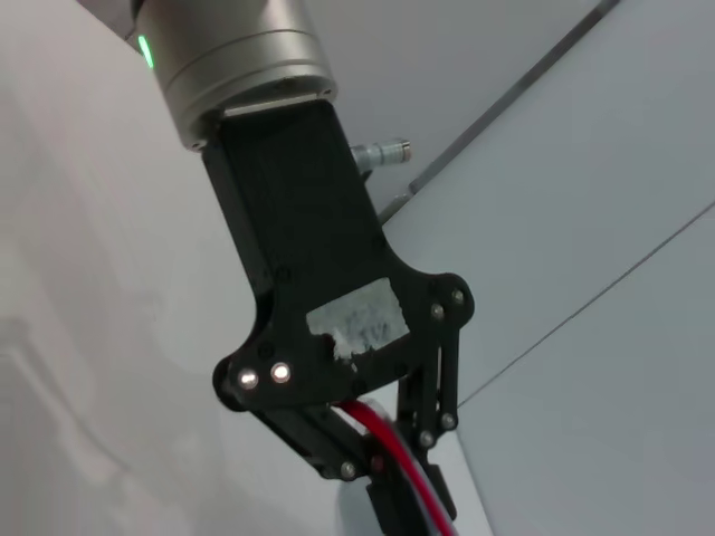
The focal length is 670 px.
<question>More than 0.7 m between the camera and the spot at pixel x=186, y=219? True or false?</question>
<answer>False</answer>
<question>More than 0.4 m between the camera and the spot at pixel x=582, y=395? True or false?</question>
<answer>True</answer>
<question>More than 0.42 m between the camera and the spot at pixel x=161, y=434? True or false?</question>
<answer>False</answer>
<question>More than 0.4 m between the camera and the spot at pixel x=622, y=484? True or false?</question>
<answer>True</answer>
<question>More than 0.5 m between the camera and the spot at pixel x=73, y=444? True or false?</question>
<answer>False</answer>
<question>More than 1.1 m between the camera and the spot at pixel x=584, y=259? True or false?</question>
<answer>False</answer>
